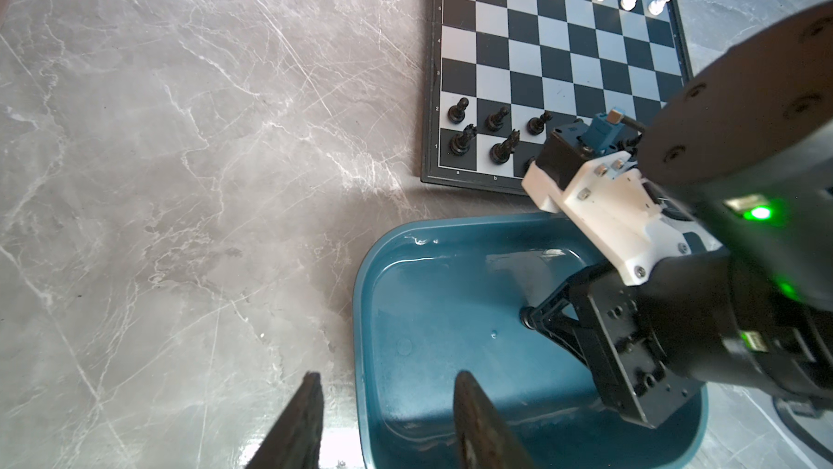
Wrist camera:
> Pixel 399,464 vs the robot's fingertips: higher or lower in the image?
lower
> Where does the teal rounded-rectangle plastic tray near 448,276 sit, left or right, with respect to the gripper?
right
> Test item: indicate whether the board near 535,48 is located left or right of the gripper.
right
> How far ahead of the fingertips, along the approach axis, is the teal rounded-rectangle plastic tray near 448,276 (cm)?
~15.6 centimetres
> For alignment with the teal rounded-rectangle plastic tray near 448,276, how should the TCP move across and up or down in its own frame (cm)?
right: 5.4 centimetres, down: 8.0 centimetres
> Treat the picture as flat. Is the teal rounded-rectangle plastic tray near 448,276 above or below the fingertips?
above
